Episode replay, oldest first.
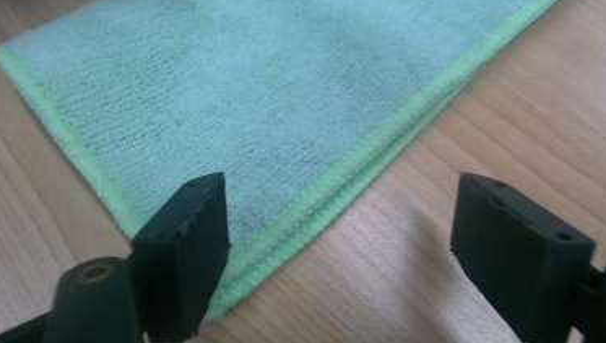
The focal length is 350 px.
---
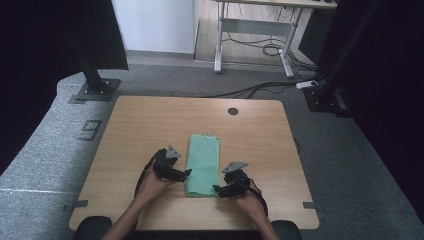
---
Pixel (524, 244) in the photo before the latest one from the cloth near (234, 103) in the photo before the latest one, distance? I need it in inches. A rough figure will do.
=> 4 inches
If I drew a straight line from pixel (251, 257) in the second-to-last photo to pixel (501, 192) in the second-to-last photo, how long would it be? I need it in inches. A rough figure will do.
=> 3 inches
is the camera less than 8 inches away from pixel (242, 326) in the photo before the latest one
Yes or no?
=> Yes
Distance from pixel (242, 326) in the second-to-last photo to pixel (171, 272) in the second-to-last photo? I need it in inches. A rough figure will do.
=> 2 inches
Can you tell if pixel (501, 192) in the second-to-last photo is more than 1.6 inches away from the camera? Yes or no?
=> Yes
